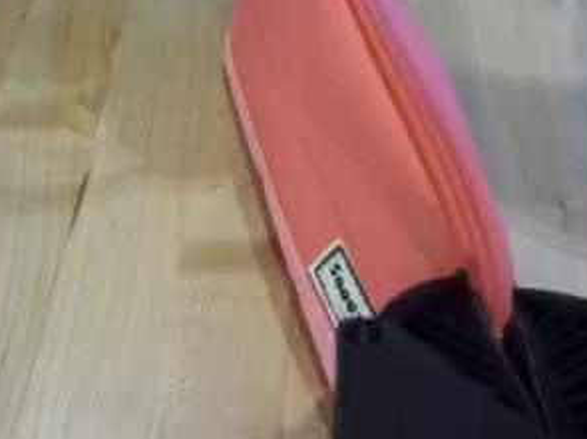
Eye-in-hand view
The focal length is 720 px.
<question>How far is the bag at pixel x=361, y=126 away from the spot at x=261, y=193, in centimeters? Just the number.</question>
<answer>10.8</answer>
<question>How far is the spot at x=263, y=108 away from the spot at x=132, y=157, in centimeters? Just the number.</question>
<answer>9.1</answer>
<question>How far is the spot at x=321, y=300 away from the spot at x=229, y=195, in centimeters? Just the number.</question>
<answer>10.1</answer>
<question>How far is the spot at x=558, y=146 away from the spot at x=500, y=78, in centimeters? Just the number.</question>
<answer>4.7</answer>
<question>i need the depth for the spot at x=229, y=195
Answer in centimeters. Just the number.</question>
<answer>31.4</answer>
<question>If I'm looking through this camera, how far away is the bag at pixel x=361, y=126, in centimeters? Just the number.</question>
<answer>21.4</answer>
